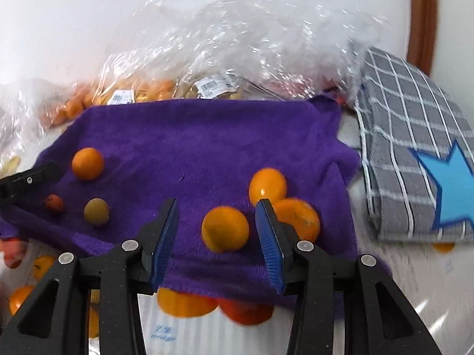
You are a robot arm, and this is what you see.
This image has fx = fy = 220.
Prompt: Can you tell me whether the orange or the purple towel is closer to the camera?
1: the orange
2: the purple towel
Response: 1

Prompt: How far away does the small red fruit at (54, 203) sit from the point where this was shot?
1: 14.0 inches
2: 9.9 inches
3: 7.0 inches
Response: 3

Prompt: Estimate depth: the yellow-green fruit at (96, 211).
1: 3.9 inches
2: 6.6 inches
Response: 2

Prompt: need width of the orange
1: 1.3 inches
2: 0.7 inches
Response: 1

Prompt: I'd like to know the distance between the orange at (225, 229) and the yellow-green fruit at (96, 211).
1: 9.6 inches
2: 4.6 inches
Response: 2

